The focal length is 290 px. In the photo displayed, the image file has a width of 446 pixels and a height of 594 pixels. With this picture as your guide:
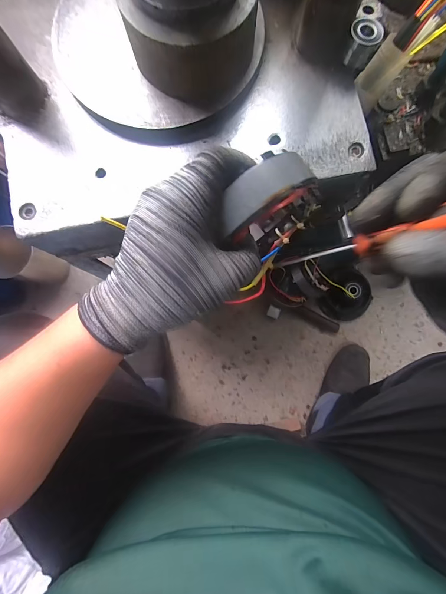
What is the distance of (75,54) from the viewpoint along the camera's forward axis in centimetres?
36.6

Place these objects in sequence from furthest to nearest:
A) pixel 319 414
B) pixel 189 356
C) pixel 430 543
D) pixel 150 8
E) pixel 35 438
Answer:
pixel 189 356, pixel 319 414, pixel 430 543, pixel 150 8, pixel 35 438

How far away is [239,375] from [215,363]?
71 millimetres

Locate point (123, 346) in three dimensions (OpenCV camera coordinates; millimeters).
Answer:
(-71, 35, 205)

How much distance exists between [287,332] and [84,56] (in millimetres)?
673

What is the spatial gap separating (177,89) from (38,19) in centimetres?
25.6

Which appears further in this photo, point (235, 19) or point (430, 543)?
point (430, 543)

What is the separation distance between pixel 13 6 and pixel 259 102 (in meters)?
0.37

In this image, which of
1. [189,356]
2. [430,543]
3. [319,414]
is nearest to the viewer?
[430,543]

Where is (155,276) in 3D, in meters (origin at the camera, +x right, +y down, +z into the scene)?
(-0.044, -0.013, 0.190)

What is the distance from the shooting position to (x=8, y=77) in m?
0.33

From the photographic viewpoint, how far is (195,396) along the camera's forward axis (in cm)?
76.7

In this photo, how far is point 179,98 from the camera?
35.1 cm

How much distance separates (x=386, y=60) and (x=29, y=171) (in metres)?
0.49

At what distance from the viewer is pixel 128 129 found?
14.45 inches

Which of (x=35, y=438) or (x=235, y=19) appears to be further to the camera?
(x=235, y=19)

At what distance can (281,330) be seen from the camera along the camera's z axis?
2.552 feet

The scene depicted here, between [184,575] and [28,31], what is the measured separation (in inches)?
25.23

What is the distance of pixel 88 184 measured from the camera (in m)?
0.37

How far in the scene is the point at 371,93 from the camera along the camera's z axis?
43.1cm

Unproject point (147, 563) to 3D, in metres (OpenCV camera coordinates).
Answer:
(-0.056, 0.198, 0.215)

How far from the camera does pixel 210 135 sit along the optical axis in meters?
0.37

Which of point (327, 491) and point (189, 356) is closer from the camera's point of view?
point (327, 491)
